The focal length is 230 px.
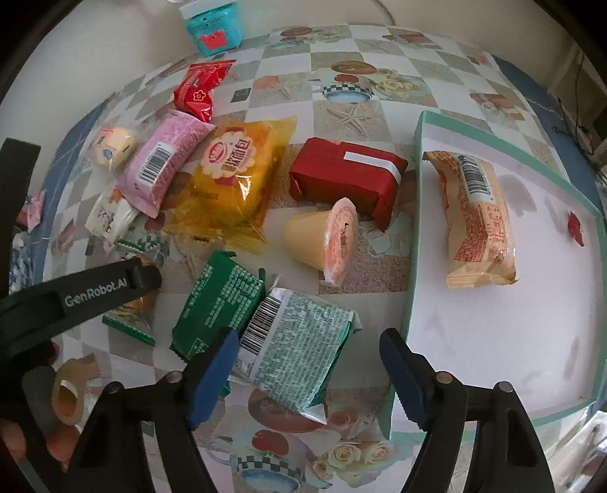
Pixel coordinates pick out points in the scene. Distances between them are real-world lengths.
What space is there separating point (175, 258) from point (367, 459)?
8.12 inches

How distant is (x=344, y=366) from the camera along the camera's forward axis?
13.5 centimetres

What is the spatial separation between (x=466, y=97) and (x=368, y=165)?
0.21 meters

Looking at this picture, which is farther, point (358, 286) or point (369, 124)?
point (369, 124)

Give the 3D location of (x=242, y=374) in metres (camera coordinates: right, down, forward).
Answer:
(-0.035, 0.058, 0.113)

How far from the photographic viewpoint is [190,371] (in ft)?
0.23

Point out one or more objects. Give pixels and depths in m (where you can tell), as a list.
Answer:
- teal box (213, 27)
- jelly cup (326, 238): 0.109 m
- silver-green packet (299, 341): 0.116 m
- red box (349, 178): 0.131 m
- long orange snack bar (478, 216): 0.106 m
- dark green packet (218, 299): 0.126 m

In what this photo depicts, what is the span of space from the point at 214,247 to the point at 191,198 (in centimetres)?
4.2

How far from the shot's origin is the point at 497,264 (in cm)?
10.4

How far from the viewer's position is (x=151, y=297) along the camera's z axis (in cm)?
15.2

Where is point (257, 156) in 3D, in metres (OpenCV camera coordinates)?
(-0.033, -0.071, 0.136)

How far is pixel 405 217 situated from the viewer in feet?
0.50

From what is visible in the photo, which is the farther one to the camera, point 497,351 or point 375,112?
point 375,112

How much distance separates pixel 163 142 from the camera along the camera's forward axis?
15.2 cm

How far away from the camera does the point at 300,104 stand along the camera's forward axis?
184 mm

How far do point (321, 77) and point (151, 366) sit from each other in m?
0.32

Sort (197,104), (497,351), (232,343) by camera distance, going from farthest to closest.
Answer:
1. (197,104)
2. (497,351)
3. (232,343)

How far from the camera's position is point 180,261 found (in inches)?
6.36
